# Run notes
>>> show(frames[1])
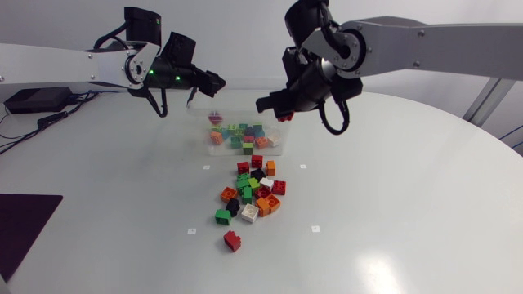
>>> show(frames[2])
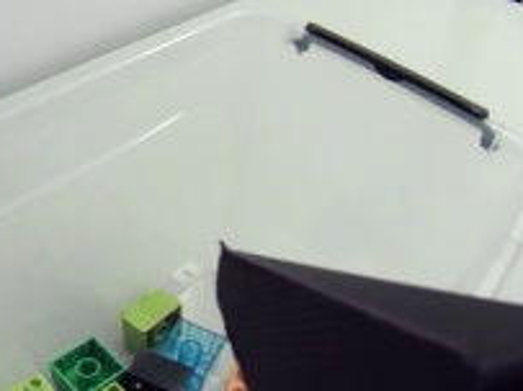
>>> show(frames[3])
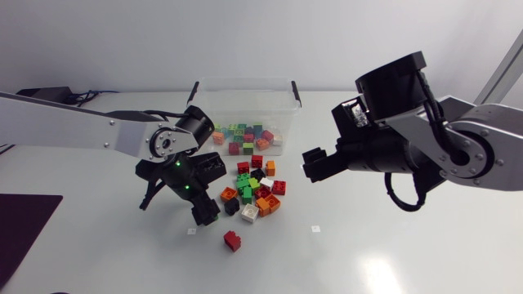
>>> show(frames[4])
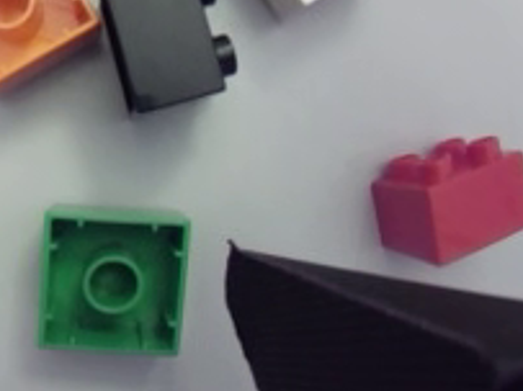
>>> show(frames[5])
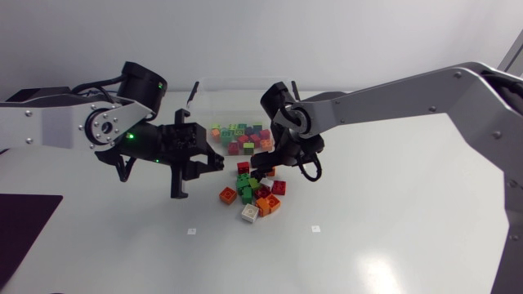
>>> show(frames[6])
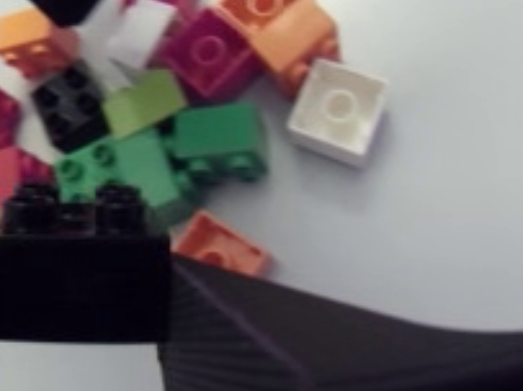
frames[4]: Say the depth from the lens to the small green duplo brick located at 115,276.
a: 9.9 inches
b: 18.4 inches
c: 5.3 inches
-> c: 5.3 inches
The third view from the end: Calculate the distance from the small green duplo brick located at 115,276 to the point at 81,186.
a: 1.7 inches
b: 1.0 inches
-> b: 1.0 inches
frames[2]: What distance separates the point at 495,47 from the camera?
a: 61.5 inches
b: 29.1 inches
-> b: 29.1 inches
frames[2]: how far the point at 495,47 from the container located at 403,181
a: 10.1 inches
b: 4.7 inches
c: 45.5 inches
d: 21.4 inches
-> d: 21.4 inches
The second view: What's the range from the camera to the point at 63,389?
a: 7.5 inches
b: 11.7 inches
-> b: 11.7 inches
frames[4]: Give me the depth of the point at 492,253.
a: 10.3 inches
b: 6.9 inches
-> b: 6.9 inches
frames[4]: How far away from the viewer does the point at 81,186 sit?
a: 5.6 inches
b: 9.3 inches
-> a: 5.6 inches
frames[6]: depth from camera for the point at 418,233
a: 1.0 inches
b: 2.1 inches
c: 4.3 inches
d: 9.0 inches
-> d: 9.0 inches
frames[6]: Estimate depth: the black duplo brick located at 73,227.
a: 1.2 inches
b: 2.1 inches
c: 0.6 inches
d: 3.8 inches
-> d: 3.8 inches
